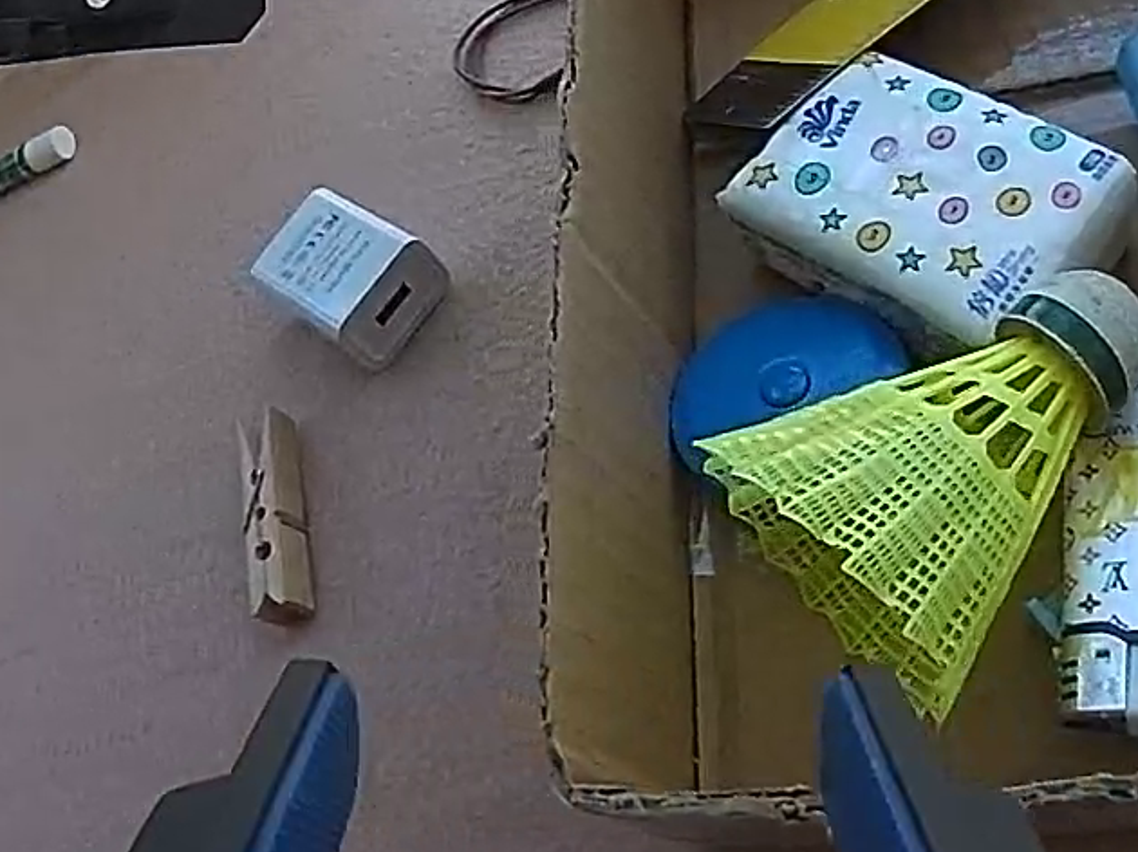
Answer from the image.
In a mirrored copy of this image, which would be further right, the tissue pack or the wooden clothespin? The wooden clothespin
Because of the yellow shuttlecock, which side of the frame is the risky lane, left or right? Right
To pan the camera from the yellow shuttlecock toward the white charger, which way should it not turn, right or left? Right
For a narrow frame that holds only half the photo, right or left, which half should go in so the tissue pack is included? Right
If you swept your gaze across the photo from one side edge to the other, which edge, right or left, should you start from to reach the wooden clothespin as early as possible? Left
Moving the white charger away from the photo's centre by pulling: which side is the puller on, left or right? Left
